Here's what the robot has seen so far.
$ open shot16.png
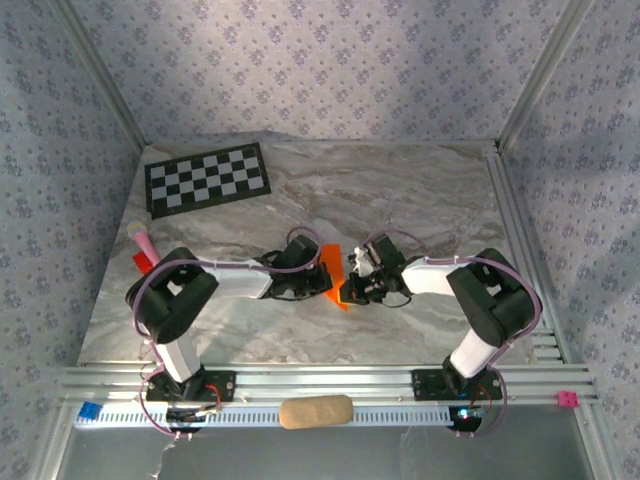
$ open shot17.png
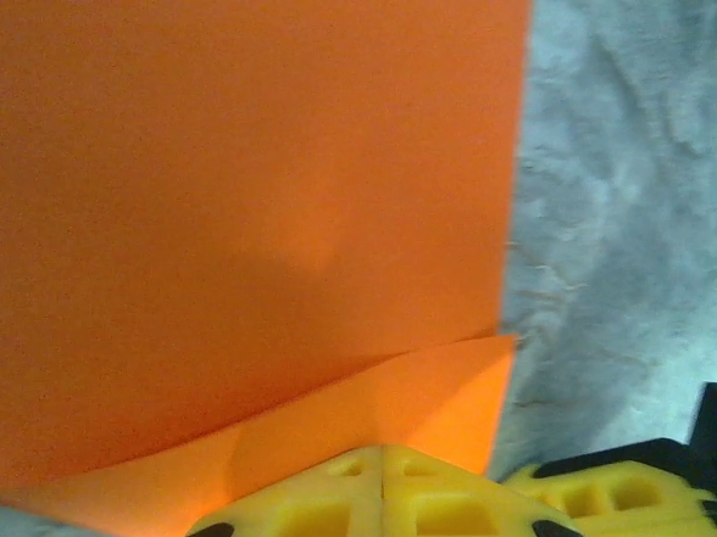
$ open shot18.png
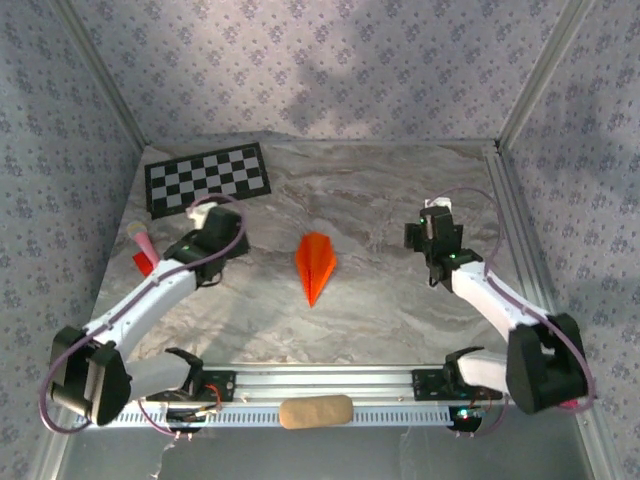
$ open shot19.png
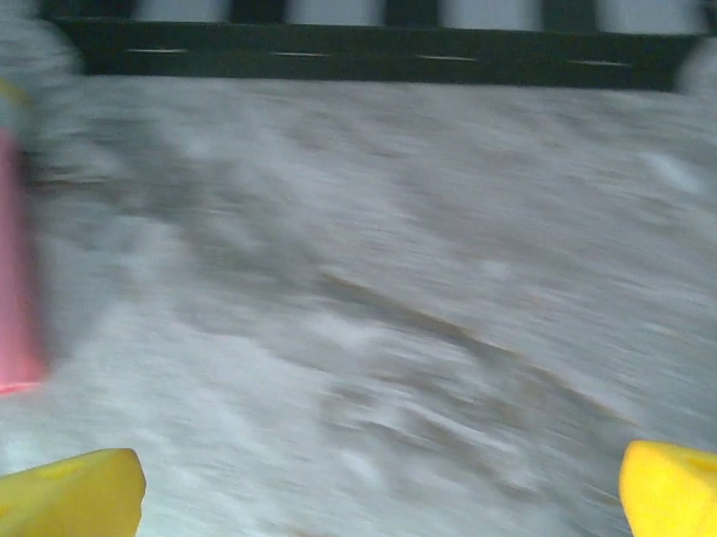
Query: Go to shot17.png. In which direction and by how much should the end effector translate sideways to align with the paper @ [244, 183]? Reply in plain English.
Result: Estimate: 2.0 centimeters left.
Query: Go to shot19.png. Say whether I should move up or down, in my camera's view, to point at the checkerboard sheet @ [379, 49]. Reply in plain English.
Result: Up, in its own frame.
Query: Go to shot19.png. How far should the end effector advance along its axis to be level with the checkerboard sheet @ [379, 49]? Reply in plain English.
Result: About 21.8 centimeters, forward only.
